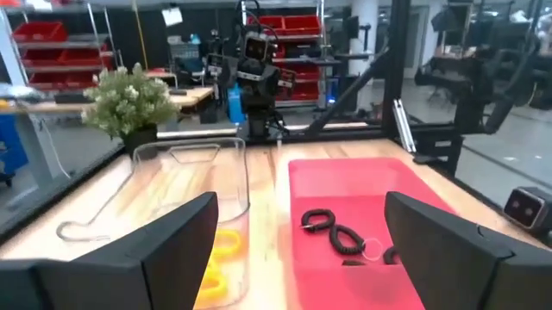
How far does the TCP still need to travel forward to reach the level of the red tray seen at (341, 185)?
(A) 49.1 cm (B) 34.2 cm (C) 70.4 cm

(B) 34.2 cm

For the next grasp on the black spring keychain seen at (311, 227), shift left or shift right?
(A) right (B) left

(A) right

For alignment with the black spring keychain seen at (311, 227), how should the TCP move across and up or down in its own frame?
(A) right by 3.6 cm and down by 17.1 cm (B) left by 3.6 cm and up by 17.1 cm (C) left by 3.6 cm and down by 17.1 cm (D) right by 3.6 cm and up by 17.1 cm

(A) right by 3.6 cm and down by 17.1 cm

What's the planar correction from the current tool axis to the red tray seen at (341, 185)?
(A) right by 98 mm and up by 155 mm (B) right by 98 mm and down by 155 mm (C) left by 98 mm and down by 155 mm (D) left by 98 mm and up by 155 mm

(B) right by 98 mm and down by 155 mm

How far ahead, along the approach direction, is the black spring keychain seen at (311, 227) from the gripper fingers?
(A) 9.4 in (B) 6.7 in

(A) 9.4 in

